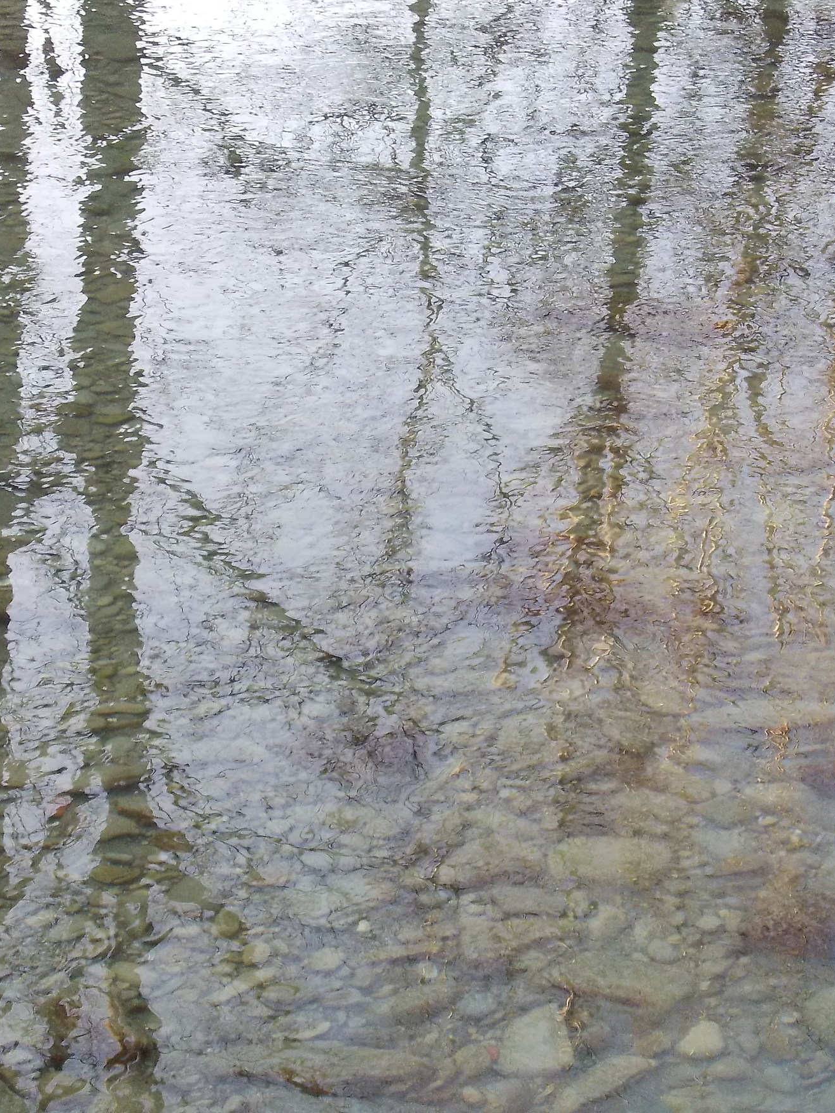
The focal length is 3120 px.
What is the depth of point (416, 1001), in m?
4.15
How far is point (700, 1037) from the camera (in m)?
4.01
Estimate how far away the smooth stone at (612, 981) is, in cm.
421.0
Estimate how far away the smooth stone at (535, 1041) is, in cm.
401.5
